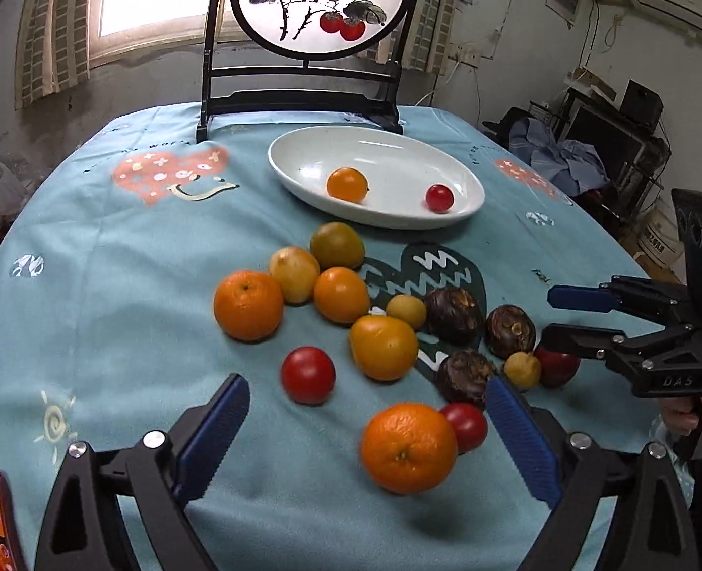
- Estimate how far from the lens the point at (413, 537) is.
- The point at (413, 537) is at a depth of 11.2 cm.
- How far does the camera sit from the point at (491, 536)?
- The point at (491, 536) has a depth from the camera of 11.2 cm.
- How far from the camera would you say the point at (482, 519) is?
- The point at (482, 519) sits 12.0 cm from the camera.
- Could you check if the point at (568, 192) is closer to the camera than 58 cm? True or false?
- False
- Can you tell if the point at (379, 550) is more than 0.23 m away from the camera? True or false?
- False
